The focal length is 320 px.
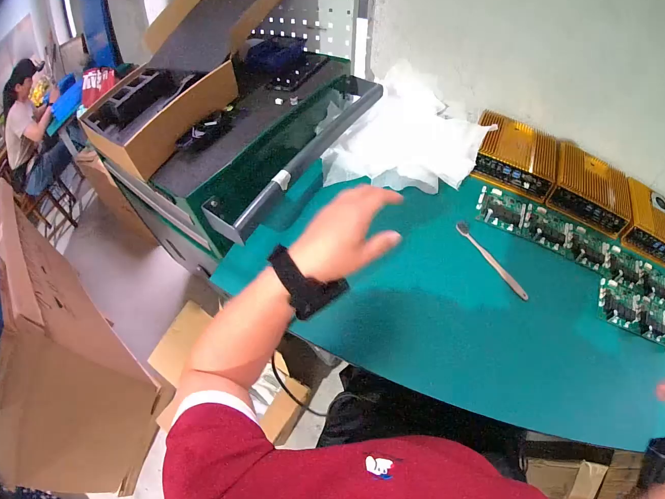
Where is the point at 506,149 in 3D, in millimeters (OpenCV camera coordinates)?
(321, -195, 509)

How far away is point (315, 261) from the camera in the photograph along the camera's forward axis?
12.04 inches

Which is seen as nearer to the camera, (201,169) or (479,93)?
(201,169)

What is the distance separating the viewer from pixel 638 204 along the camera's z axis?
0.413 m

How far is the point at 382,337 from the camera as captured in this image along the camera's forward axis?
1.404 ft

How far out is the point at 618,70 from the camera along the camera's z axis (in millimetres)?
346

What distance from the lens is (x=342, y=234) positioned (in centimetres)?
31.1

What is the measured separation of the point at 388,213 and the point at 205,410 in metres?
0.418

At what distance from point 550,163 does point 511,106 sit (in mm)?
172

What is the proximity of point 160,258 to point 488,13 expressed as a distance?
1836 millimetres

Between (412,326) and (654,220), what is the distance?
1.860ft

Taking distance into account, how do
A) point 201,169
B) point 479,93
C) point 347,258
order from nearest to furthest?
point 347,258 → point 201,169 → point 479,93

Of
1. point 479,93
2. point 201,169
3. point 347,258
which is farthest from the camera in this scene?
point 479,93

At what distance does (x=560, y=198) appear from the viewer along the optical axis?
476 millimetres

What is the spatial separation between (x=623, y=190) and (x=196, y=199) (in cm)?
81.6

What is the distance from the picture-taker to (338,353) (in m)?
0.426

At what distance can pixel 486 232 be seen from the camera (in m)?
0.488

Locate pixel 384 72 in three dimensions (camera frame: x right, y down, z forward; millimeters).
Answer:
(102, -428, 670)

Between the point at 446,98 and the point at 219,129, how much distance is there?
50.5cm

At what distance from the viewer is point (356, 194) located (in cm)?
33.6

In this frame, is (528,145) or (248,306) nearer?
(248,306)

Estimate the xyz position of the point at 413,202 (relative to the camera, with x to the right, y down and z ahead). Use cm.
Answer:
(14.2, -8.3, 53.6)
